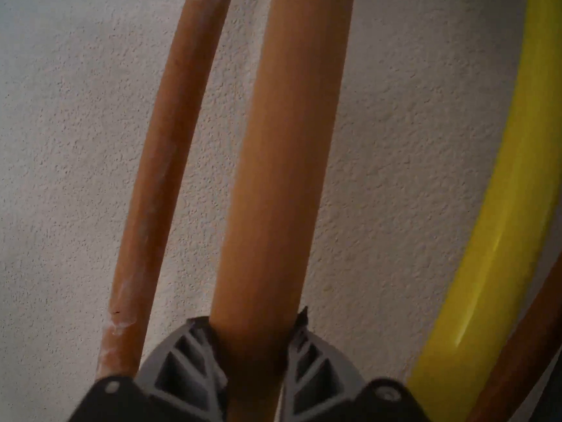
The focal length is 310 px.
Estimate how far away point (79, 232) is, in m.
0.294
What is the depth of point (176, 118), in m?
0.157
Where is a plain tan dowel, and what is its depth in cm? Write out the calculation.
Pixel: (282, 162)
Edge pixels: (232, 196), (317, 211)
Size in the image = sqrt((317 - 232)^2 + (211 - 196)^2) = 86 px
Real size ≈ 2.8 cm
Depth = focal length * real size / size in the image = 310 * 2.8 / 86 = 10.1 cm
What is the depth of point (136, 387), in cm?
7.3
